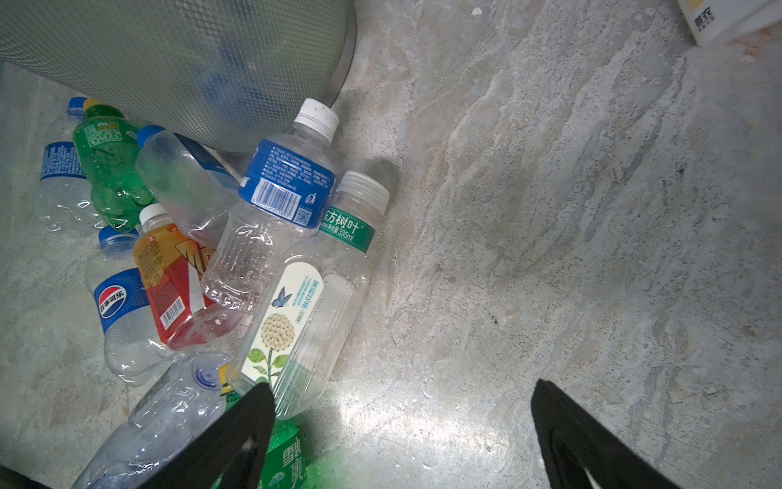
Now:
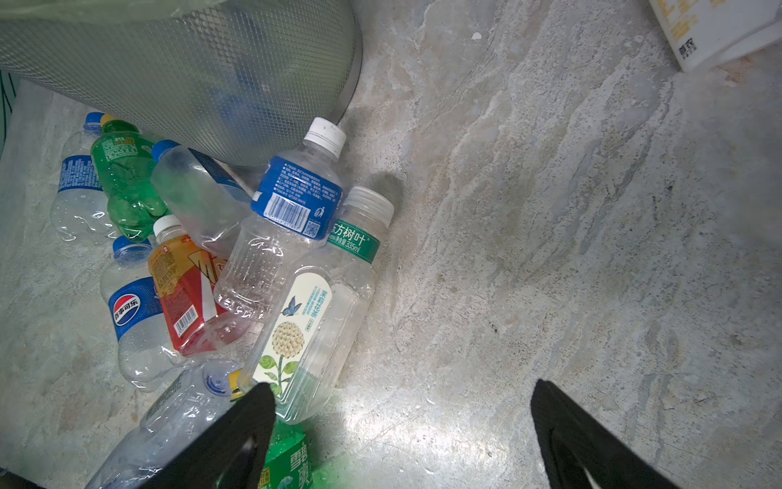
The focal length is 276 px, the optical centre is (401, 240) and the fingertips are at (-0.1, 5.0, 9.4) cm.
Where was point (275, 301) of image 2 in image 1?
[265, 292]
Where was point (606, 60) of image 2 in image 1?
[615, 35]
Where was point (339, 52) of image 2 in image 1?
[331, 28]
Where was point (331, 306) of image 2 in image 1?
[323, 297]
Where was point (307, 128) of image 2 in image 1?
[297, 111]
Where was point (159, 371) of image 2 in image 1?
[147, 364]
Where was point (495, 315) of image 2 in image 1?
[495, 305]
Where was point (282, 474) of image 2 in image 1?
[274, 469]
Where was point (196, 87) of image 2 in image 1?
[179, 65]
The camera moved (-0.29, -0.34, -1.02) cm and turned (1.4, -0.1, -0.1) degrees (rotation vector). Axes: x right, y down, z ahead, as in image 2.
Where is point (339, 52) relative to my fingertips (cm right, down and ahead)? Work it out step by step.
Match in image 1: (331, 28)
Lens distortion: small, but non-square pixels can throw off triangulation
Estimated depth: about 24.3 cm
Right of the camera: about -5.5 cm
Down from the camera: about -15.6 cm
From the fingertips = (right, down, depth) - fingertips = (-5.5, -15.6, 24.3) - (-0.1, 5.0, 9.4) = (-5.4, -20.6, 14.9) cm
Between the fingers? no
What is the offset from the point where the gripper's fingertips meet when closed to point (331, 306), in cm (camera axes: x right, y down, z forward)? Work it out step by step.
Match in image 1: (323, 297)
Lens distortion: small
With the camera's turn undone = (323, 297) rotated by (-1.4, 0.1, 0.1) degrees = (323, 304)
Shift in x = 323 - 331 = -8 px, too small to triangulate
Estimated depth: about 19.0 cm
Right of the camera: about -4.8 cm
Down from the camera: about 4.2 cm
From the fingertips = (right, down, depth) - fingertips = (-4.8, 4.2, 19.0) - (-0.1, 5.0, 9.4) = (-4.7, -0.8, 9.6) cm
Between the fingers? no
